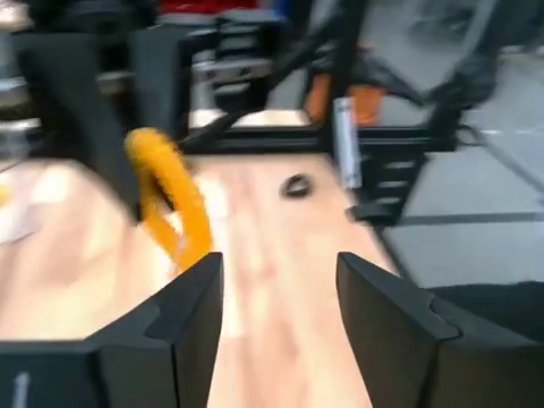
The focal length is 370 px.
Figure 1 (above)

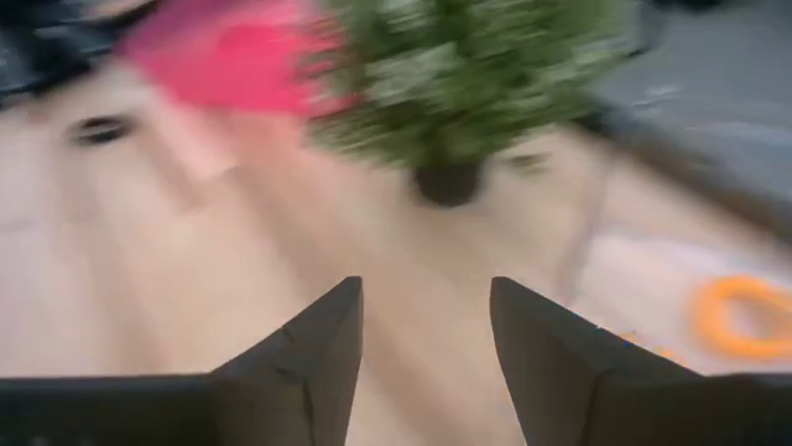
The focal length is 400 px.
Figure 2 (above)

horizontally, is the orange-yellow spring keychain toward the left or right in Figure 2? right
